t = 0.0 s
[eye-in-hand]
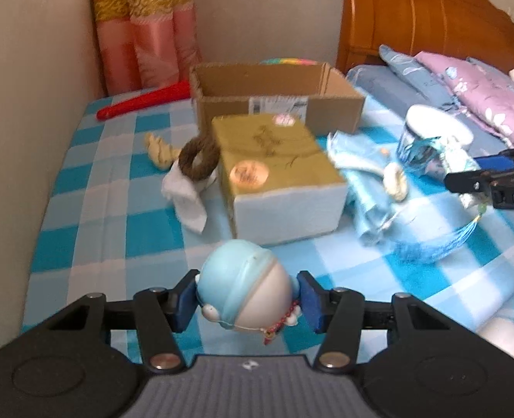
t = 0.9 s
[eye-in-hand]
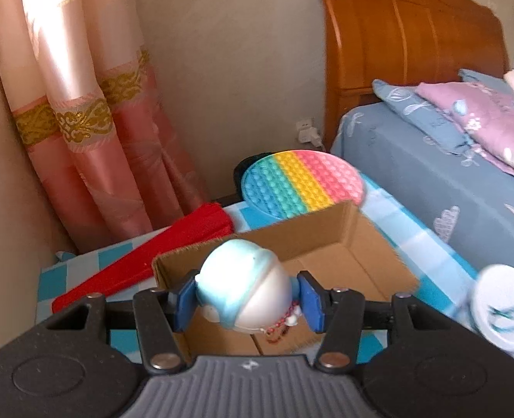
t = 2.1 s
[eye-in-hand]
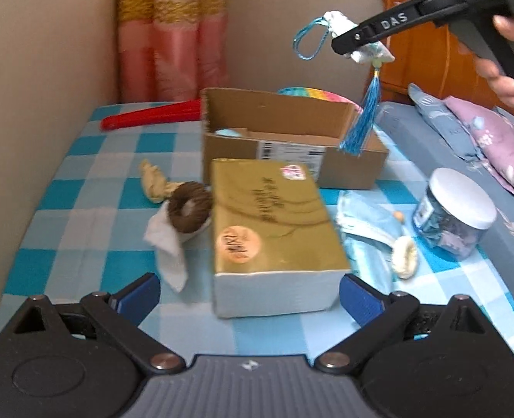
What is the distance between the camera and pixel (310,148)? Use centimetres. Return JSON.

{"value_cm": 31.0}

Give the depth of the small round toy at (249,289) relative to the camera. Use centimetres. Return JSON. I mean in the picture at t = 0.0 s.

{"value_cm": 11.6}

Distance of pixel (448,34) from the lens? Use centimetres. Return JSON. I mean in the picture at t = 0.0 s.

{"value_cm": 108.2}

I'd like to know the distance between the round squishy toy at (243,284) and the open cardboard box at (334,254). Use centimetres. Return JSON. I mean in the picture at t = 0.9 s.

{"value_cm": 25.5}

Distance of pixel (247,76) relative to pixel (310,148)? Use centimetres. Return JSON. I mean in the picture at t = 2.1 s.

{"value_cm": 97.5}

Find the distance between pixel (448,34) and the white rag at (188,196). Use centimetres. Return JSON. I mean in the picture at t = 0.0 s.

{"value_cm": 167.6}

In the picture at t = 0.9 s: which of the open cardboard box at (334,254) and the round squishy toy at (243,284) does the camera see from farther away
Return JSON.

{"value": "open cardboard box"}

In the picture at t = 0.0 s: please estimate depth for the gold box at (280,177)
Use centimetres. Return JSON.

{"value_cm": 22.3}

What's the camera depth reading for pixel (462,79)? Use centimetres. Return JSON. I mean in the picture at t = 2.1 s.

{"value_cm": 105.5}

